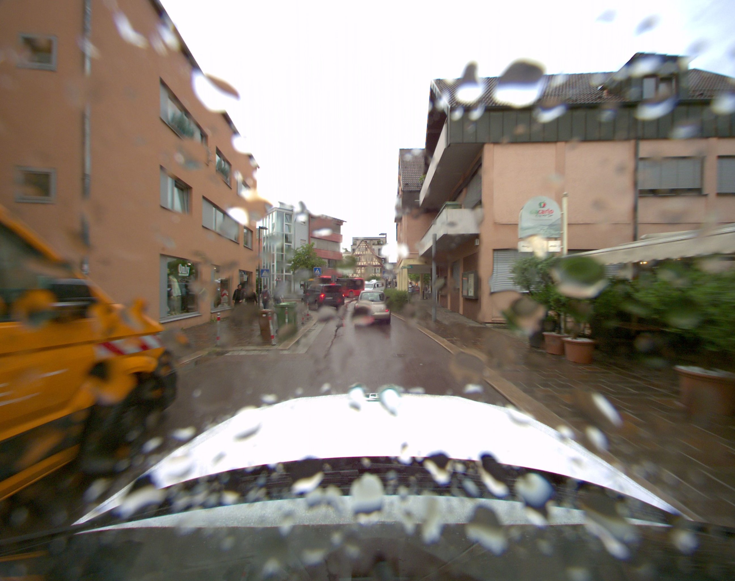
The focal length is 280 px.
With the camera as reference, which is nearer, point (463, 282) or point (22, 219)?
point (22, 219)

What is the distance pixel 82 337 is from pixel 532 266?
7682 mm

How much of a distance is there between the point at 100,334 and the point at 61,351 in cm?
37

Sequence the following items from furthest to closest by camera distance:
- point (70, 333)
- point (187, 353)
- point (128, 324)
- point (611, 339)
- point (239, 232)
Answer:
point (239, 232), point (611, 339), point (187, 353), point (128, 324), point (70, 333)

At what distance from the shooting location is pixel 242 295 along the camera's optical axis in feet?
50.0

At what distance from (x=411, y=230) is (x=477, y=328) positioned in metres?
11.6

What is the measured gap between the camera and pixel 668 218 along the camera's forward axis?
10.6 meters

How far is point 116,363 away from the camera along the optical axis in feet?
7.72

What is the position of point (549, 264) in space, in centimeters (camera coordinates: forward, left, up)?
(637, -409, 56)

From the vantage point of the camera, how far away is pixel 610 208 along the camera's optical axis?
10.7m

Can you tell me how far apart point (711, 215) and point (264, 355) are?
1718cm

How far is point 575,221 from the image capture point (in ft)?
35.3

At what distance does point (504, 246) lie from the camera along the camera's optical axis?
430 inches

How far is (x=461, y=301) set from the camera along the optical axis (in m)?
14.4

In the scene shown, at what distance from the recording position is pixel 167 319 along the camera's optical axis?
106 inches

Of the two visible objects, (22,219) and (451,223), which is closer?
(22,219)

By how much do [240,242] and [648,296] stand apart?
1791cm

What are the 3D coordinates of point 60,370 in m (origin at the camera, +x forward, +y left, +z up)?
(1.94, 2.20, -0.57)

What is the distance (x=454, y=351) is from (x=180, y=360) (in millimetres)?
5420

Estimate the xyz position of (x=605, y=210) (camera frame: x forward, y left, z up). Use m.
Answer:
(10.72, -9.06, 3.03)

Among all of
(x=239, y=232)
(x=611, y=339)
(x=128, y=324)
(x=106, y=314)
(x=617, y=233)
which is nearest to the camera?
(x=106, y=314)

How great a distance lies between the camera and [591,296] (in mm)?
5439
